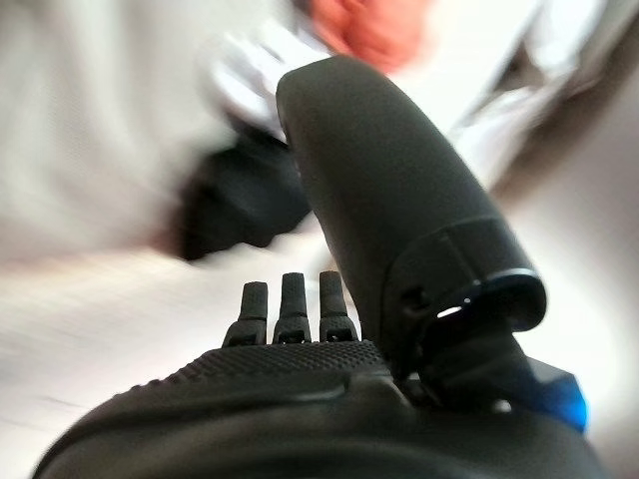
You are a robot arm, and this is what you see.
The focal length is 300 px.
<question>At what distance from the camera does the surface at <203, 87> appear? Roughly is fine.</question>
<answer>The depth is 37 cm.</answer>
